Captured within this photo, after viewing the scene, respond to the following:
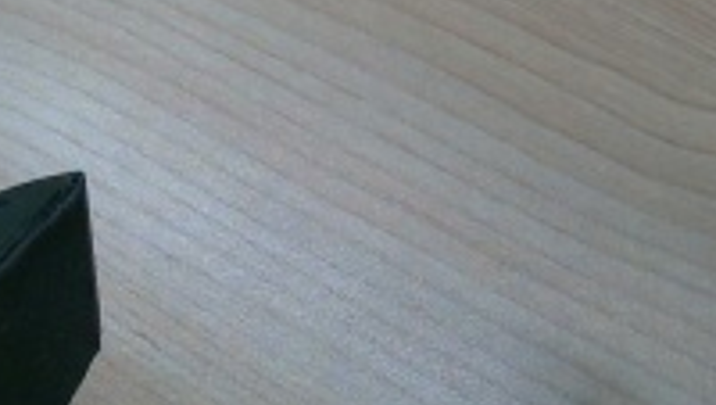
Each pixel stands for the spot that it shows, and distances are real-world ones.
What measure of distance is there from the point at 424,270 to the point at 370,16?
5.8 centimetres

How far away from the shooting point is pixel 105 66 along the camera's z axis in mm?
161

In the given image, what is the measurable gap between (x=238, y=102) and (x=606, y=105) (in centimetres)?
7.4

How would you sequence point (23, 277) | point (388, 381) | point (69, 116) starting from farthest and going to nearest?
point (69, 116) > point (388, 381) > point (23, 277)

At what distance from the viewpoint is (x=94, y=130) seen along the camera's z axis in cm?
15.4

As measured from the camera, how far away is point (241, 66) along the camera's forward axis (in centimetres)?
16.0

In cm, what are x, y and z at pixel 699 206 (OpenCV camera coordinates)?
(6.4, 0.1, 14.5)

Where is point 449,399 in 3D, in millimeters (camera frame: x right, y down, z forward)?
(15, 33, 132)

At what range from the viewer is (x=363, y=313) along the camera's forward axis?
138 millimetres

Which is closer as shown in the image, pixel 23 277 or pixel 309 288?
pixel 23 277

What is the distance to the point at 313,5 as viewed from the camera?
0.545 feet

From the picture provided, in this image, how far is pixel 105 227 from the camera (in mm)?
146

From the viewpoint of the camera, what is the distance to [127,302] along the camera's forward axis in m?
0.14

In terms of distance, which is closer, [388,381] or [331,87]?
[388,381]

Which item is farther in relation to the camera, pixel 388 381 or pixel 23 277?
pixel 388 381

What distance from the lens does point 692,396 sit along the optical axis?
131 mm

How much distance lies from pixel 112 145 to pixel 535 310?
0.284 feet

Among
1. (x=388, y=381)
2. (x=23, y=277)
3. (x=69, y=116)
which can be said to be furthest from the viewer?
(x=69, y=116)

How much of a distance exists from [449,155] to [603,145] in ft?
0.10

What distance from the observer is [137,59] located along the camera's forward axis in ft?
0.53

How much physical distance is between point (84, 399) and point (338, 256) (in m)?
0.05

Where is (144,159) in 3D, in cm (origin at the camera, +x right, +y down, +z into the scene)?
(-4.2, -0.9, 15.2)

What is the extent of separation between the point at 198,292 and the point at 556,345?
0.208ft
